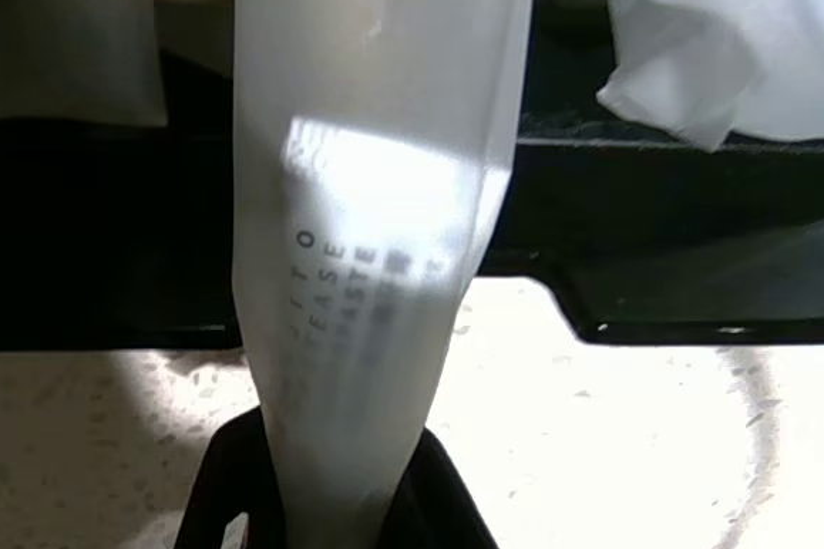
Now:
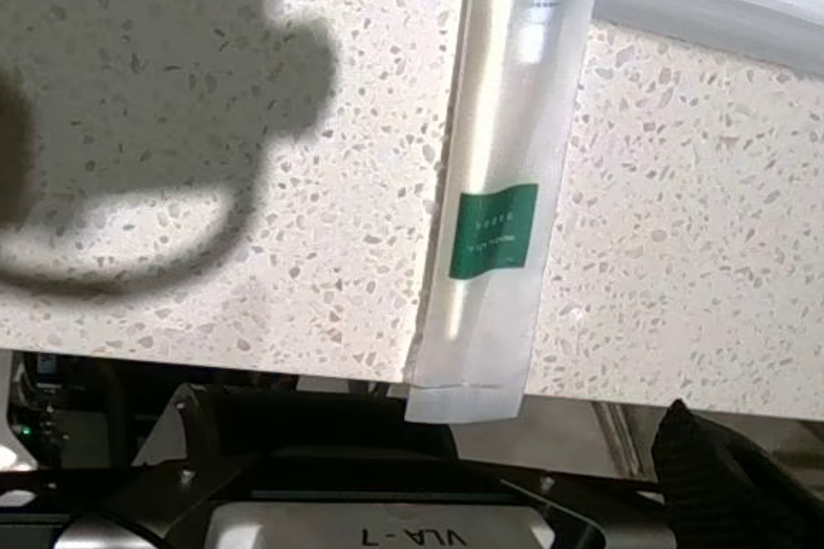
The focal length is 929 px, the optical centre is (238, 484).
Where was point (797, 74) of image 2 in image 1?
out of view
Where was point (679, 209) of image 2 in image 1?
out of view
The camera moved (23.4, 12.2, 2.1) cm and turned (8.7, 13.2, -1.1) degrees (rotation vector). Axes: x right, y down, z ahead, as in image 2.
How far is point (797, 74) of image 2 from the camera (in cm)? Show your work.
Same point in image 1: out of view, so can't triangulate
Depth by eye ≈ 28.7 cm
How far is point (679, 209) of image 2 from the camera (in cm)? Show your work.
Same point in image 1: out of view, so can't triangulate
Depth by eye ≈ 30.6 cm
